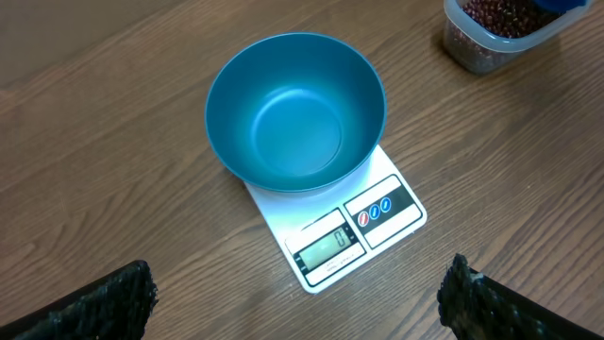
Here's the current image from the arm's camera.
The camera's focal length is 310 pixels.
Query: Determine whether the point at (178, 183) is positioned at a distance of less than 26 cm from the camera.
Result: no
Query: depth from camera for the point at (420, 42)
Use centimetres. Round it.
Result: Roughly 42 cm.
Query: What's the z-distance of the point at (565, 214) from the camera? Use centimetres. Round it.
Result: Around 33 cm.
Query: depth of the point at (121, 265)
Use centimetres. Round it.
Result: Roughly 34 cm.
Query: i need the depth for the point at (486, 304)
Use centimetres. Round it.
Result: I'd say 8 cm.
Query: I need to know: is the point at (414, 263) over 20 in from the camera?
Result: no
